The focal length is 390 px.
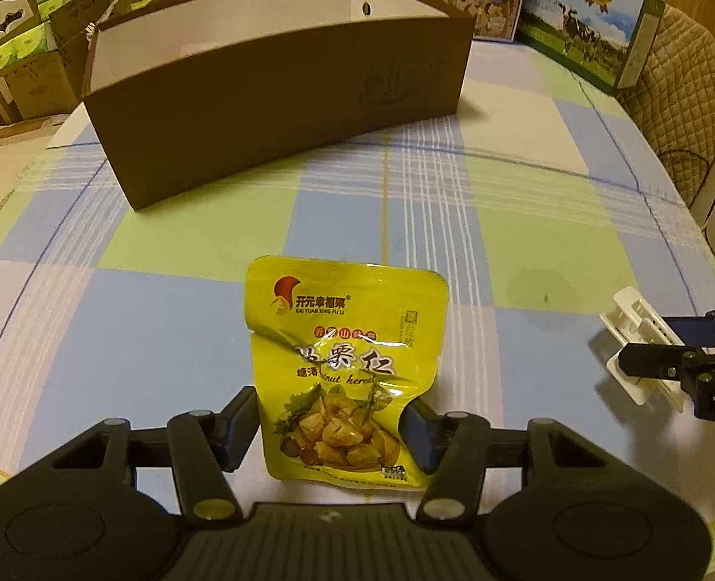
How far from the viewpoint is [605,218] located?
0.322 meters

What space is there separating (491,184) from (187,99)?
0.262m

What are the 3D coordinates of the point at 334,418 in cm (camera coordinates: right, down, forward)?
(-0.8, 4.4, 13.2)

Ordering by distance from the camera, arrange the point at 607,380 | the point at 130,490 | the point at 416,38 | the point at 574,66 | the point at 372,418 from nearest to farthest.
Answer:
1. the point at 130,490
2. the point at 372,418
3. the point at 607,380
4. the point at 416,38
5. the point at 574,66

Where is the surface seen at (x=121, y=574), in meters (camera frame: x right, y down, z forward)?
(-0.034, 0.041, 0.038)

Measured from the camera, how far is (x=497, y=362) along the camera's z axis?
9.21 inches

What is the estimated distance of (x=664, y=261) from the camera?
0.979ft

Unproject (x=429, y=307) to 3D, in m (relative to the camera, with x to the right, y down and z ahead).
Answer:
(0.025, 0.006, 0.136)

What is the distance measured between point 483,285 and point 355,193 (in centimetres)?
12.6

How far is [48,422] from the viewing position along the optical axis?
187 millimetres

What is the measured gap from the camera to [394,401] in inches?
5.16

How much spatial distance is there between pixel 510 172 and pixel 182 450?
1.180 ft

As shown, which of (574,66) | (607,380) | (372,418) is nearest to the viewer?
(372,418)

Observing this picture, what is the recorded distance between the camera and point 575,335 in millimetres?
248

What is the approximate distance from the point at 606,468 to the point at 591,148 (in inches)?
17.71

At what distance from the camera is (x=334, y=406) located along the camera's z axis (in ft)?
0.433

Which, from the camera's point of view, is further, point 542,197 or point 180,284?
point 542,197

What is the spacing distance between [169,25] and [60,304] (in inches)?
14.00

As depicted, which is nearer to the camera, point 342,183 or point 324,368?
point 324,368

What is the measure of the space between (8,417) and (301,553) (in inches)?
10.81

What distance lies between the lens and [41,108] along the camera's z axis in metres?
0.869

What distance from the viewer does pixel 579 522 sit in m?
0.051

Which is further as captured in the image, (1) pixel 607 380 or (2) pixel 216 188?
(2) pixel 216 188
